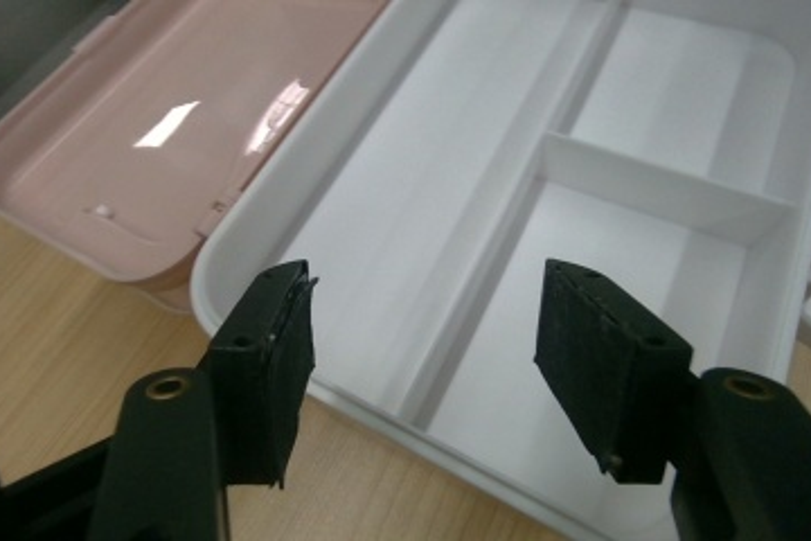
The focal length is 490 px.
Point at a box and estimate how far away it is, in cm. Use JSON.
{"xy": [539, 143], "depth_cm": 16.6}
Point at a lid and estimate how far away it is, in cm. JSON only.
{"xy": [116, 165], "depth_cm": 23.9}
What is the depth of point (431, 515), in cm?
22.8
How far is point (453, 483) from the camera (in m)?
0.233
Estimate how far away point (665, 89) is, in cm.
19.0
